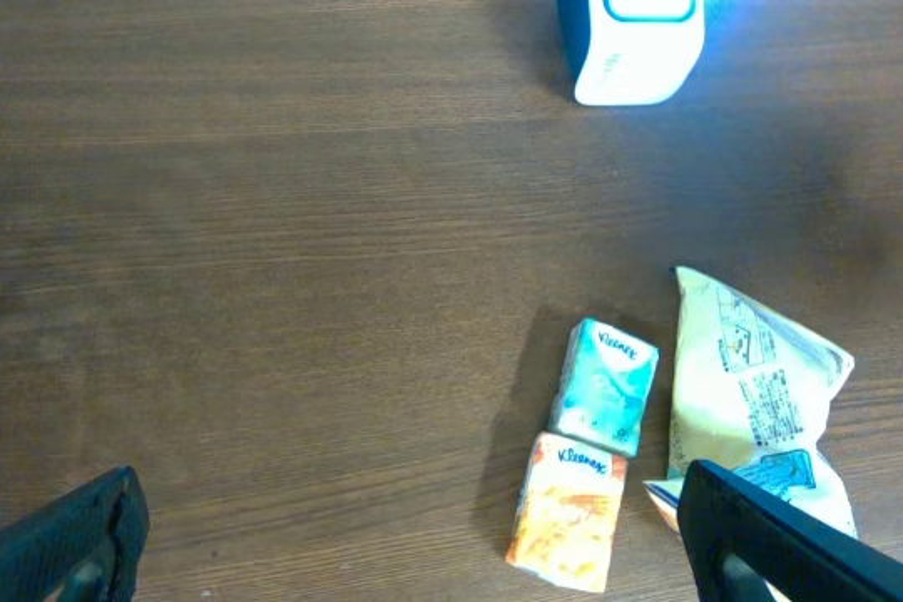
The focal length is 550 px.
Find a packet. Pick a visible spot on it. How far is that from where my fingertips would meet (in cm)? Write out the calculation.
Where the fingertips would meet: at (411, 494), depth ~ 9.5 cm
Packet: at (609, 365), depth ~ 33.5 cm
Forward = object depth - fingertip depth = 33.5 - 9.5 = 24.0 cm
Right of the fingertips ~ 12.0 cm
Down from the fingertips ~ 0.5 cm
Distance = sqrt(forward**2 + right**2 + down**2) = sqrt(24.0**2 + 12.0**2 + 0.5**2) = 26.8 cm
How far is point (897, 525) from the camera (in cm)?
35.3
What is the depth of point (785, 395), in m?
0.322
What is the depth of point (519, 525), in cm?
30.8
